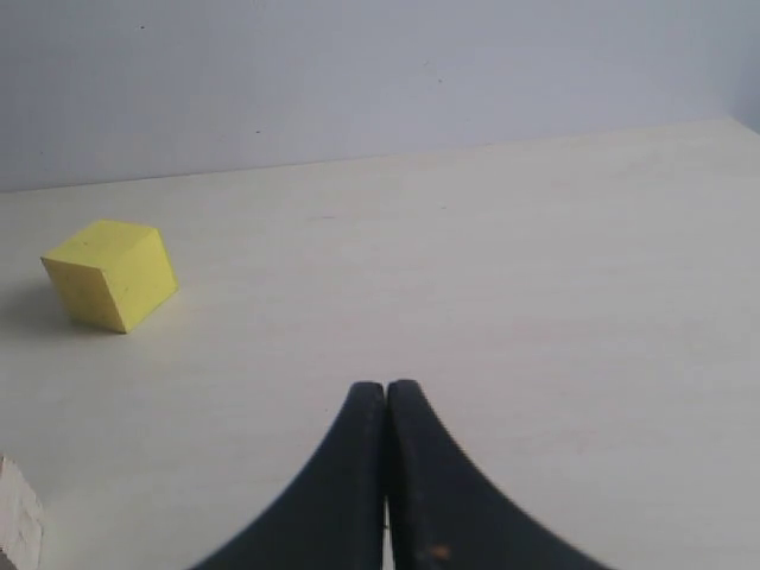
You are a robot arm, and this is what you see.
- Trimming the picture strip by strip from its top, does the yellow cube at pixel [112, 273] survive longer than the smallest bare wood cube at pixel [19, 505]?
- No.
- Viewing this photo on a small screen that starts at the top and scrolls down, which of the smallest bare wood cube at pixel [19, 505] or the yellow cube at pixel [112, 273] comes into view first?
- The yellow cube.
